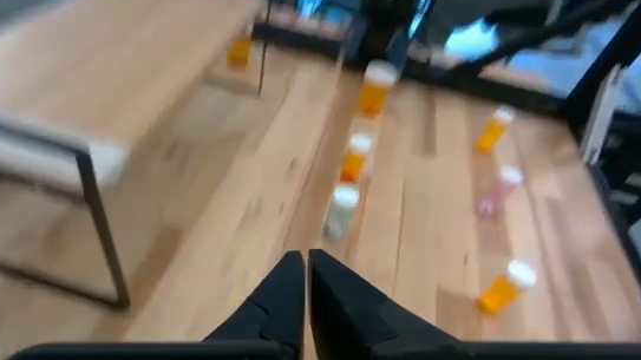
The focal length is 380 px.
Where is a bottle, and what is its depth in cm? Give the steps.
Pixel: (515, 281)
Opposite edges: (485, 311), (529, 266)
Apparent size = sqrt((529 - 485)^2 + (311 - 266)^2) = 63 px
True size ≈ 6.2 cm
Depth = focal length * true size / apparent size = 380 * 6.2 / 63 = 37.4 cm
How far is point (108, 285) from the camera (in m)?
0.355
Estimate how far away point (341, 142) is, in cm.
55.6
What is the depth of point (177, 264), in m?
0.380
